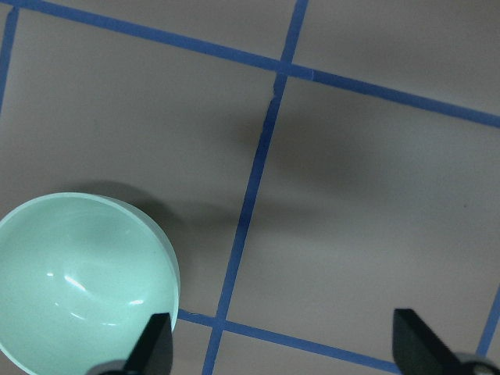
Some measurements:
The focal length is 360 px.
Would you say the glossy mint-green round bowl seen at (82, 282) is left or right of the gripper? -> Left
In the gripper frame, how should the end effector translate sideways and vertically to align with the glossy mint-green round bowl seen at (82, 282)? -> Left 16.3 cm, down 4.3 cm
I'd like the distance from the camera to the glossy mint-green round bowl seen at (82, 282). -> Roughly 31.9 cm
